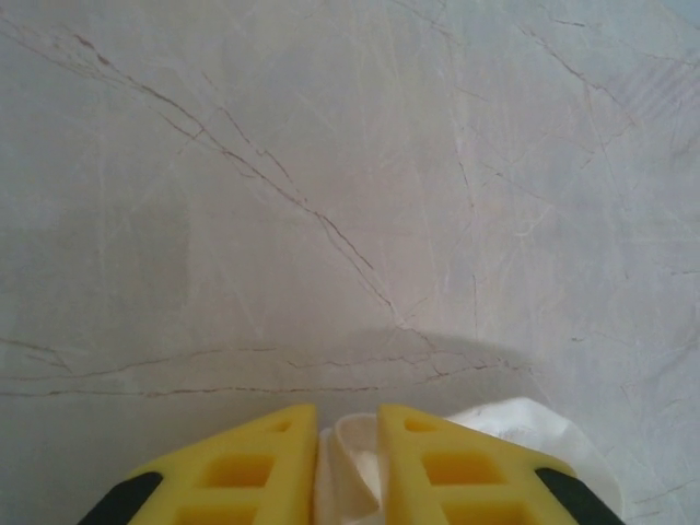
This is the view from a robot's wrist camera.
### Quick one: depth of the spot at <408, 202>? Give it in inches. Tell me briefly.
Estimated at 4.4 inches.

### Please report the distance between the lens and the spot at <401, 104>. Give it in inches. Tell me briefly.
4.3 inches, roughly.

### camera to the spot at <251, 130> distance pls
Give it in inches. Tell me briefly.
Roughly 3.6 inches.

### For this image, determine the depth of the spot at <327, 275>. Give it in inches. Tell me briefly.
Looks like 4.0 inches.

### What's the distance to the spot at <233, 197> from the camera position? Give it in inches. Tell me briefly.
The spot at <233, 197> sits about 3.6 inches away.

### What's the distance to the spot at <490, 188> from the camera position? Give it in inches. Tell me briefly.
The spot at <490, 188> sits about 4.9 inches away.

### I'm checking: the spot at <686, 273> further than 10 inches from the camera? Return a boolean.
False

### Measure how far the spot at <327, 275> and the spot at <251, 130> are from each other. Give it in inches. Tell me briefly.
Somewhere around 1.4 inches.

